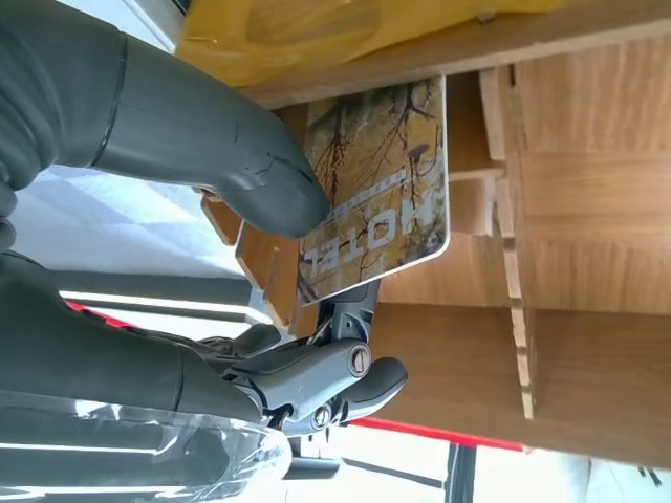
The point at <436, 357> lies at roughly 10.3 inches from the camera.
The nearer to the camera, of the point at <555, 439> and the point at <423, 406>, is the point at <555, 439>.
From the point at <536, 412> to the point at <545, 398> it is 0.3 inches.
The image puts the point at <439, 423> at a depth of 9.6 inches.
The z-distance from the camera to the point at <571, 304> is 9.1 inches.
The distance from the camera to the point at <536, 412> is 8.9 inches.
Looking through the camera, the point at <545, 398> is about 8.9 inches away.
